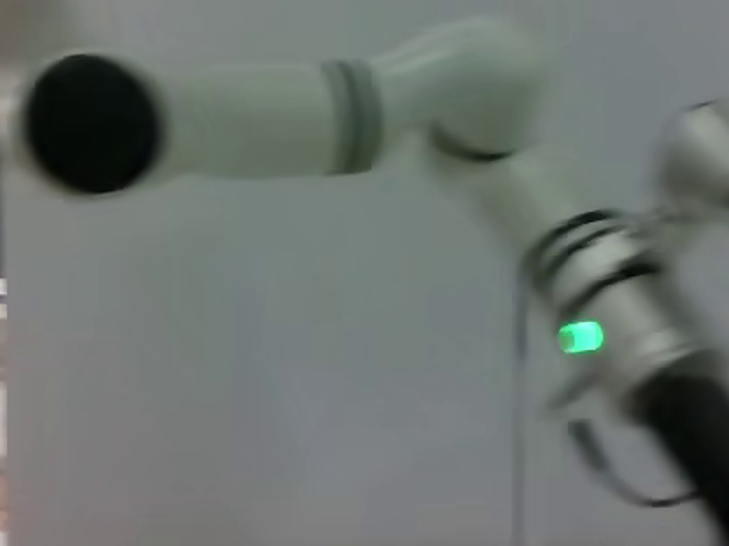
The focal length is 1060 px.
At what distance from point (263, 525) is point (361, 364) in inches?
5.43

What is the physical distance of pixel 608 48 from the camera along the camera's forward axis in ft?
2.441

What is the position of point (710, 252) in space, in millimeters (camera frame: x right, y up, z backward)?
(246, 15, -761)

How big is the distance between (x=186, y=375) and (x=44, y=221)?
14.9 cm

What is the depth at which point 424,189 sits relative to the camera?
755 millimetres

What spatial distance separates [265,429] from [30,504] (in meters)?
0.178

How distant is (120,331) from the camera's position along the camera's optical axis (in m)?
0.764

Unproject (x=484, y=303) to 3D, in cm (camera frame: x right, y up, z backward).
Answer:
(8.6, -2.2, -76.4)

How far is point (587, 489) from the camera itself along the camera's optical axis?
2.560 ft

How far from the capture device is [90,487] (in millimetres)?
777

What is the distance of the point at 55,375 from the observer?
2.516 ft

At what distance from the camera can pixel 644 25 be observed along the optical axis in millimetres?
743

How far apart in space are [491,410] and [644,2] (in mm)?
309

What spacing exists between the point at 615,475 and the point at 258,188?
0.333 m

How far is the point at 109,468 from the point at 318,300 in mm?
194

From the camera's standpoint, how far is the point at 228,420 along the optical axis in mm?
772

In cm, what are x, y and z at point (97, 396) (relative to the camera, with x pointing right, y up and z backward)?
(-19.2, -8.9, -76.9)

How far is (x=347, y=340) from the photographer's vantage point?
0.766 meters
